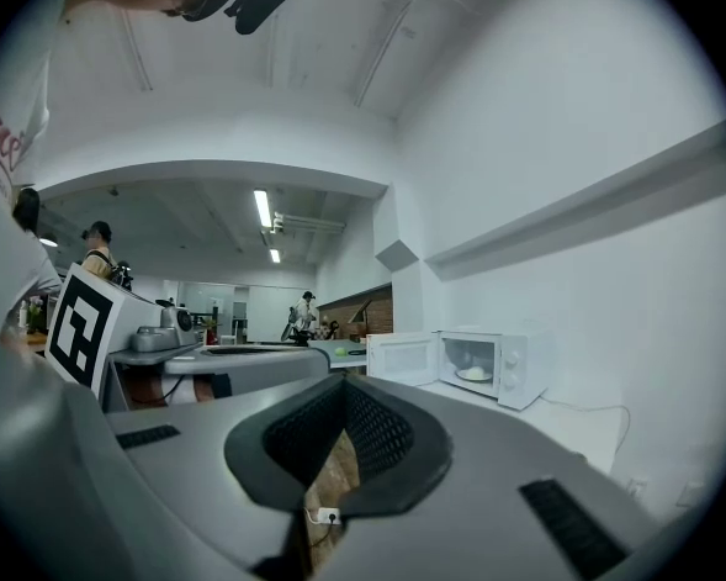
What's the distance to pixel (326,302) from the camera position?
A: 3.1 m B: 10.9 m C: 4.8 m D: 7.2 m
C: 4.8 m
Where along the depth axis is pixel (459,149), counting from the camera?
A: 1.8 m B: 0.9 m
B: 0.9 m
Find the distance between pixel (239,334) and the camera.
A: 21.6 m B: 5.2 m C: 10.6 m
B: 5.2 m
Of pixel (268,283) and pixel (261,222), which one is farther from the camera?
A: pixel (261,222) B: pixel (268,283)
B: pixel (268,283)
